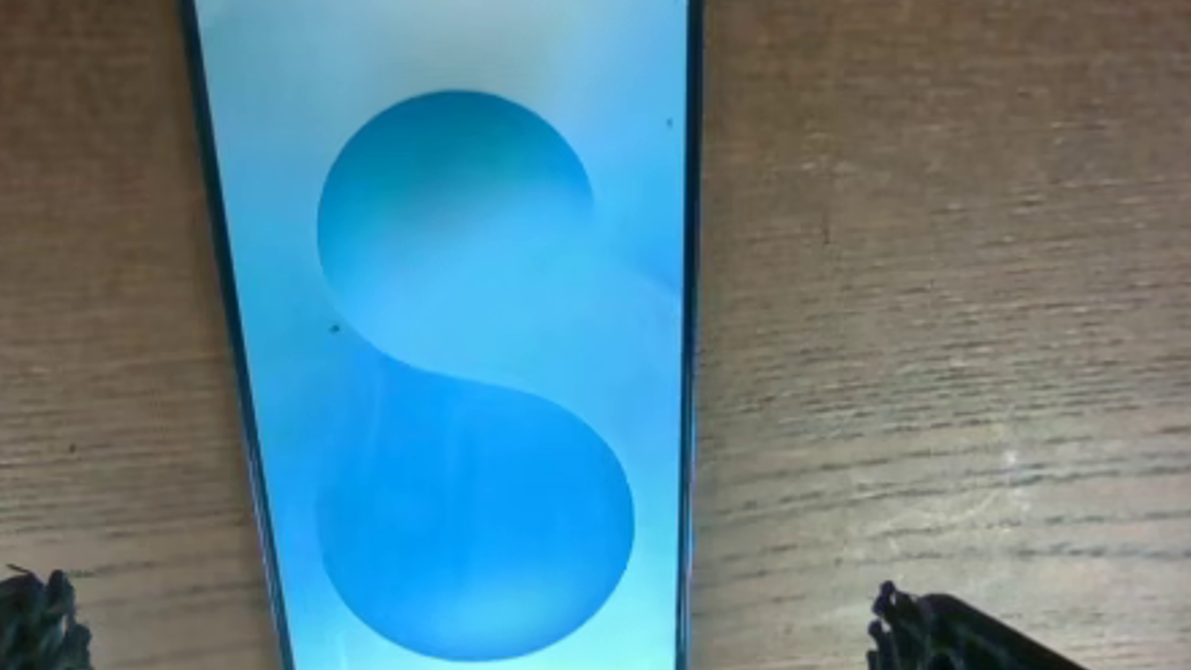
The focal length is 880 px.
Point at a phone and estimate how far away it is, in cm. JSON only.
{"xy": [446, 39], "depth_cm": 12.9}
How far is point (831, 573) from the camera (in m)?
0.174
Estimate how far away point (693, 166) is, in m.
0.139
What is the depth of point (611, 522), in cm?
15.6
